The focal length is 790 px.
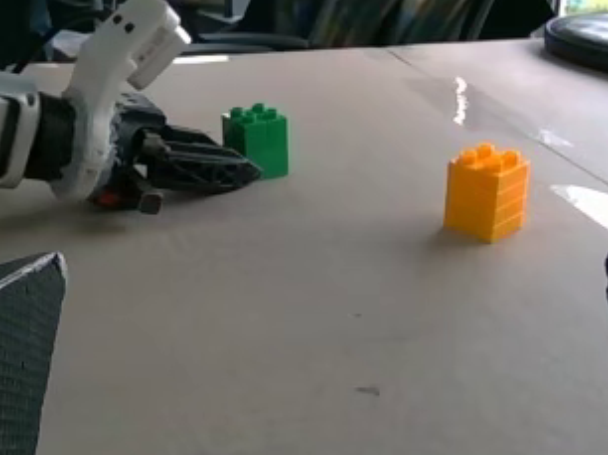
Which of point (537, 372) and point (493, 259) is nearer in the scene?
point (537, 372)

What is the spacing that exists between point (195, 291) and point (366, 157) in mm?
199

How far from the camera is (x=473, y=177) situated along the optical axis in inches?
15.64

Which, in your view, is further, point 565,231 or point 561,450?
point 565,231

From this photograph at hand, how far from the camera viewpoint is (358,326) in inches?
13.14

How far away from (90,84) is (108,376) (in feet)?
0.572

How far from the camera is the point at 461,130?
573 mm

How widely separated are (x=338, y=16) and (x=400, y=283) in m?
0.836

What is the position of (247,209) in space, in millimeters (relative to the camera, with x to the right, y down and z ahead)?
(-32, -10, 445)

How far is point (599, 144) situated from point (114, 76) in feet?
1.081

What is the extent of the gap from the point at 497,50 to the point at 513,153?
1.521ft

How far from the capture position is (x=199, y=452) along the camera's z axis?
0.871 ft

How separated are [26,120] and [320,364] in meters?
0.197

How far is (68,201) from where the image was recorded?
455mm

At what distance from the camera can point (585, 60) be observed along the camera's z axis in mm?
763

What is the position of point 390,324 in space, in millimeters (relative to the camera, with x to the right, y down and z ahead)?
(36, 41, 335)

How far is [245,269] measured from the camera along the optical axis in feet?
1.252

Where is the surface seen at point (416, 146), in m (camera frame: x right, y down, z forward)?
(0.077, -0.056, 0.542)

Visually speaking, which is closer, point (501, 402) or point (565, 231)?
point (501, 402)

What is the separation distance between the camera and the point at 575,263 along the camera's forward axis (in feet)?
1.257

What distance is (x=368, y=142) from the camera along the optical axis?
55.3 cm
